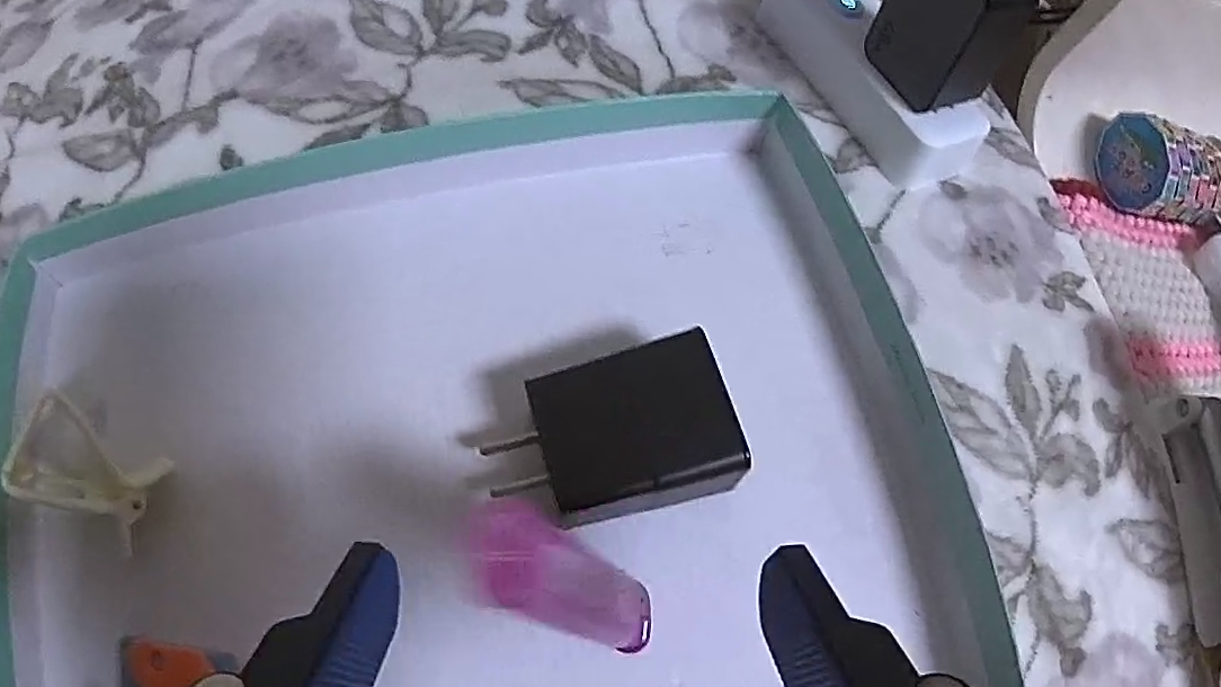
Q1. To shift a digital zoom from framing the cream clip to framing the black charger, which horizontal direction must the view pan in the image, right or left?
A1. right

Q2. If a laser pointer held at the black plug adapter put its dot on the cream clip, in which direction across the image was it shining, right or left?
A2. left

Q3. When the wrist drifts right in the image from above the black charger, is it going toward or away from the pink tube?
A3. away from

Q4. With y measured downward from the top of the image, whose center has the higher y number, the cream clip or the pink tube?
A4. the pink tube

